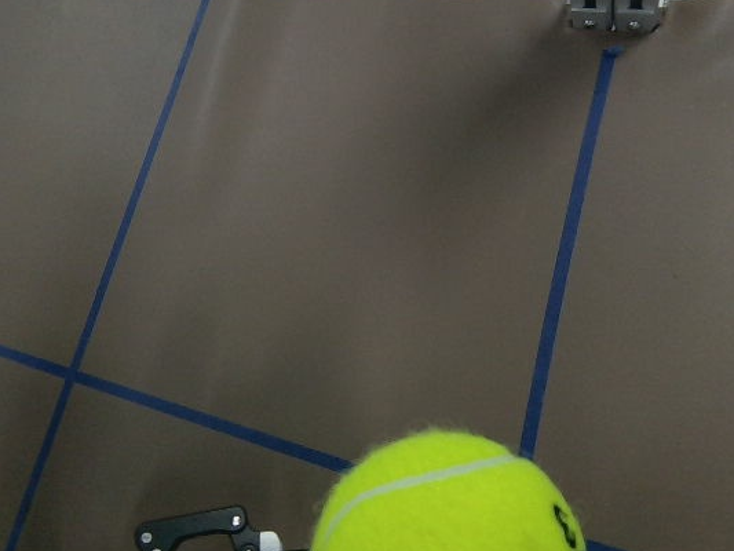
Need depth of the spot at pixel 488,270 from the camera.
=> 47.2 centimetres
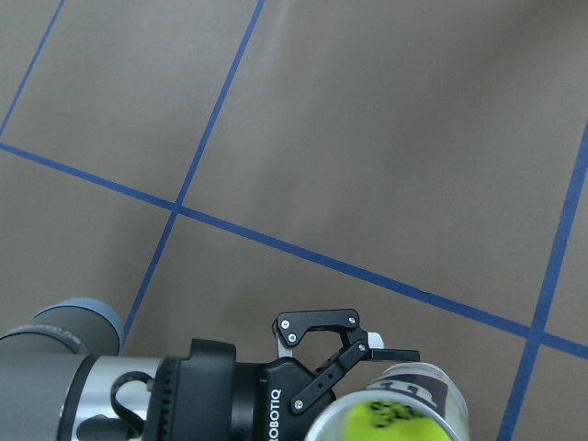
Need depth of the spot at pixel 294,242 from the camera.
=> 45.7 centimetres
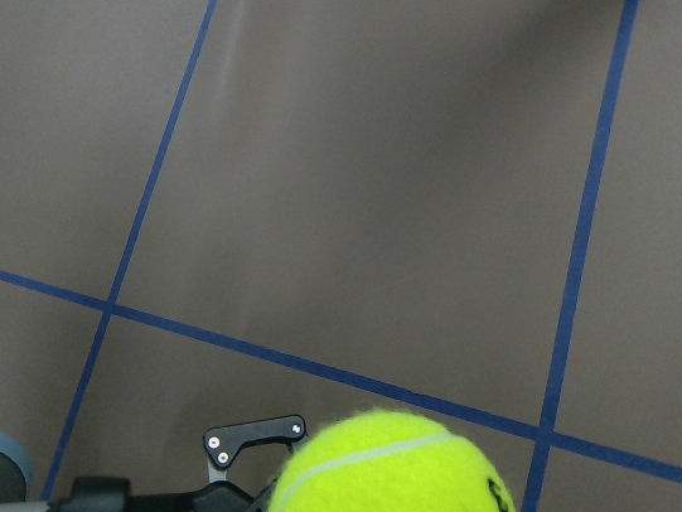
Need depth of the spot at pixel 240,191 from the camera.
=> 54.3 centimetres
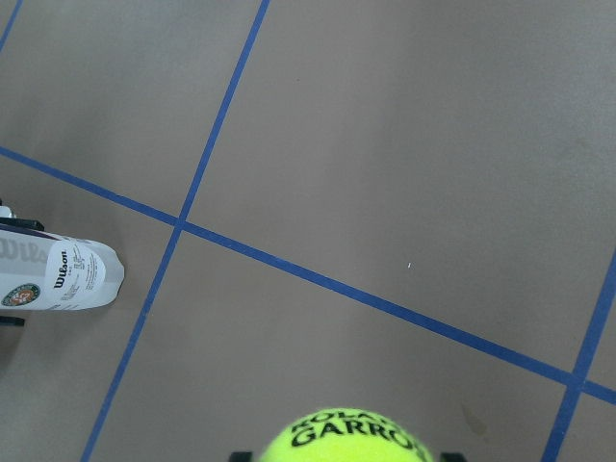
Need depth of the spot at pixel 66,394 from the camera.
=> 49.7 centimetres
